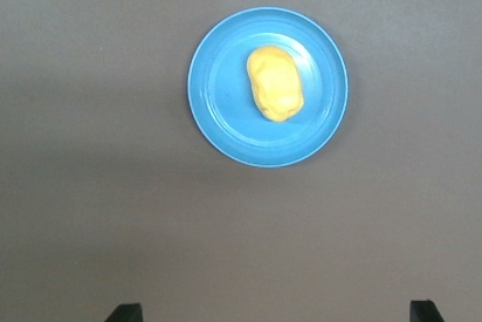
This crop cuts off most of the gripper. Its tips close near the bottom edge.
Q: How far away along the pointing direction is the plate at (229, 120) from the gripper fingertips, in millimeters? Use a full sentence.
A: Along where the gripper points, the separation between its tips and the plate at (229, 120) is 422 mm.
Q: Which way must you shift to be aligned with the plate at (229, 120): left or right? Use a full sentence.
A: In this image, the plate at (229, 120) sits on the gripper's left.
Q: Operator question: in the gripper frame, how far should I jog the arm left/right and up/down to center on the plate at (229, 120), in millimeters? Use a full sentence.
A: The sideways and vertical offset from the gripper's axis to the plate at (229, 120) is 83 mm left and 43 mm up.
